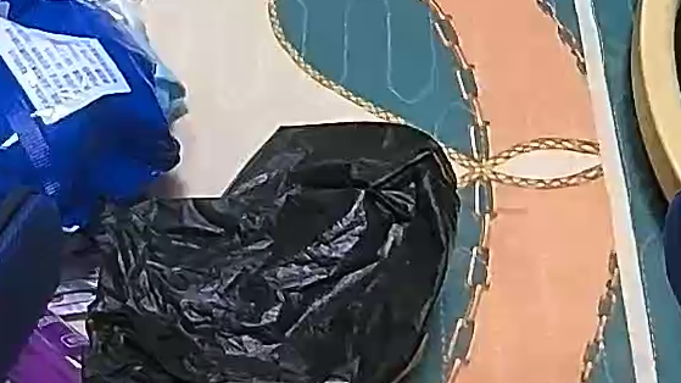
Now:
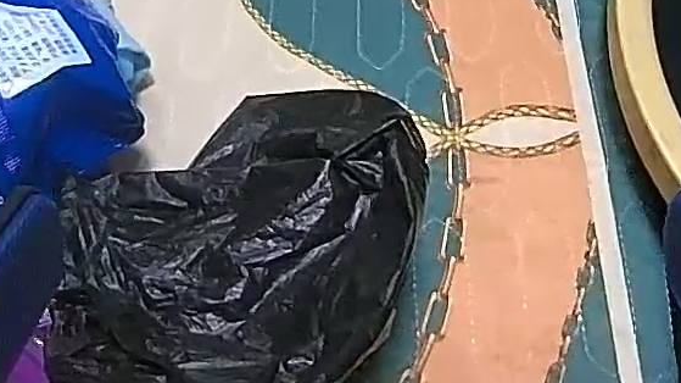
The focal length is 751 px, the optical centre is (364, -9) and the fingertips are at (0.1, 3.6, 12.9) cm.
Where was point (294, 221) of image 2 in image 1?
[329, 248]
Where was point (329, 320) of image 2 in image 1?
[364, 344]
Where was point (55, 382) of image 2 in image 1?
out of view
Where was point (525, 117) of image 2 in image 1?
[550, 150]
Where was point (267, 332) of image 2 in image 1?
[302, 355]
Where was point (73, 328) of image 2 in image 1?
[111, 348]
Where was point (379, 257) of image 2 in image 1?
[412, 284]
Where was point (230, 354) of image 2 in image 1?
[267, 375]
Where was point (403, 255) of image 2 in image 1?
[436, 282]
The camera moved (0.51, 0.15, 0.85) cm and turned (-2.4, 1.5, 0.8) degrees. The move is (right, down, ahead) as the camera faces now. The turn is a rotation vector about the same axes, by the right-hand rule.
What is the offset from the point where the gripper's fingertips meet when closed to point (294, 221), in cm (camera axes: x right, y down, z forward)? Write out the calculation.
Same point in image 1: (329, 248)
Lens distortion: too large to triangulate
Estimated depth ≈ 20.5 cm
Right of the camera ≈ -2.0 cm
Down from the camera ≈ 6.5 cm
Offset = (right, down, depth) − fingertips = (-2.0, 6.5, 20.5) − (0.1, 3.6, 12.9) = (-2.1, 2.9, 7.6) cm
Between the fingers? no
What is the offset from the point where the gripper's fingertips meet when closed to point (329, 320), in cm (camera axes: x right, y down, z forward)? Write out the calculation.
Same point in image 1: (364, 344)
Lens distortion: too large to triangulate
Estimated depth ≈ 17.4 cm
Right of the camera ≈ -0.9 cm
Down from the camera ≈ 8.2 cm
Offset = (right, down, depth) − fingertips = (-0.9, 8.2, 17.4) − (0.1, 3.6, 12.9) = (-1.0, 4.6, 4.5) cm
Between the fingers? no
